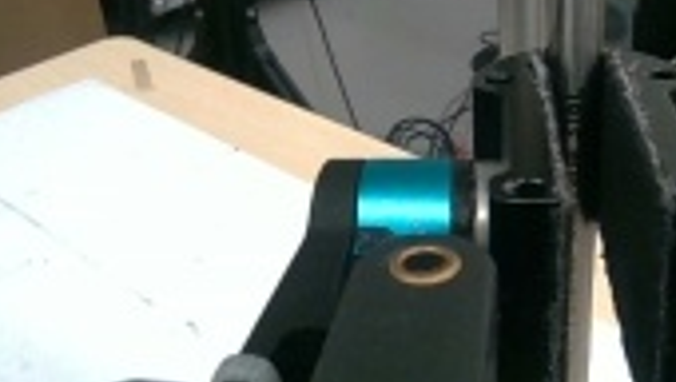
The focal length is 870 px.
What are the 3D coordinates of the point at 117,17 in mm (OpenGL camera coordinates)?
(-573, 464, -2382)

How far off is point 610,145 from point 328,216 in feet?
0.114

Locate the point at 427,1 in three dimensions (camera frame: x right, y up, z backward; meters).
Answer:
(0.279, 0.585, -2.634)

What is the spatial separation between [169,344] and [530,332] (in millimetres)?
409

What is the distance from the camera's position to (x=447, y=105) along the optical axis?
2076 mm

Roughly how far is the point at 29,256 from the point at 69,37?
1.824 metres

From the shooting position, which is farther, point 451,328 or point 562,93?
point 562,93

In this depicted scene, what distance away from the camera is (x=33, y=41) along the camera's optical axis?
7.214ft

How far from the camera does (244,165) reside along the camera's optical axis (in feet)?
2.009

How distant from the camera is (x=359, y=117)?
2.072 metres

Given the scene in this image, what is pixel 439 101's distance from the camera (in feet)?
6.864

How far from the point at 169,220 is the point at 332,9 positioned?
215.4 cm

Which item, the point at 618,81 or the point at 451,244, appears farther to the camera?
the point at 618,81

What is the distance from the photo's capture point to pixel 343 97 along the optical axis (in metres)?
2.150

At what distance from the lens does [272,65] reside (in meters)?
1.713

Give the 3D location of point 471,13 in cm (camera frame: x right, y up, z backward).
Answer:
(39.9, 52.7, -252.3)

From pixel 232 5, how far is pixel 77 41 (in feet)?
2.712

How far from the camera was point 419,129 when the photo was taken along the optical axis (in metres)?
1.986

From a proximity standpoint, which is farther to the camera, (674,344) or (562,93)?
(562,93)

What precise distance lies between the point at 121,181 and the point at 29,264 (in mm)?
90

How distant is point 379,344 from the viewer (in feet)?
0.206
